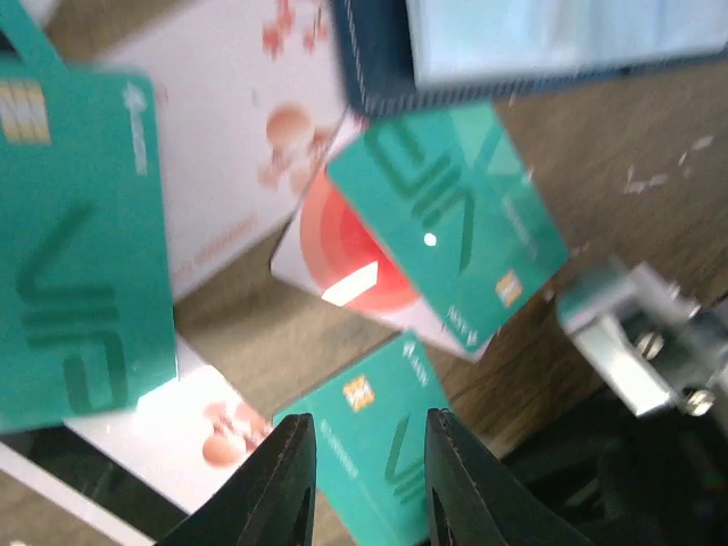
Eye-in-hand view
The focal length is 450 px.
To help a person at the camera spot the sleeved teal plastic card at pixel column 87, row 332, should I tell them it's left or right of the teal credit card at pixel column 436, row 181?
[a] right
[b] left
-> b
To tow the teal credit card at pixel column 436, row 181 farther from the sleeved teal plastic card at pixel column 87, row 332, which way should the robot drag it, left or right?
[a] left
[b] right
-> b
